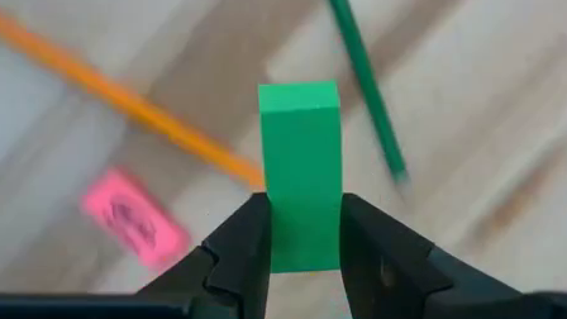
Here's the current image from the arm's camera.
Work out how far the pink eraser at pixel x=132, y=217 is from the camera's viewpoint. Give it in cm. 18 centimetres
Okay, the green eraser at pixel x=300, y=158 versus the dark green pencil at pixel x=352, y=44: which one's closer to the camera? The green eraser
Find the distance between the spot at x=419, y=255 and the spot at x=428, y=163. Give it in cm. 14 centimetres
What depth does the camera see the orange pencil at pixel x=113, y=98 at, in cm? 17 centimetres
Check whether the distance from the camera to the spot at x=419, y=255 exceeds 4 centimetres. Yes
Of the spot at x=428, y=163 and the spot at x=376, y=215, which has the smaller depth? The spot at x=376, y=215
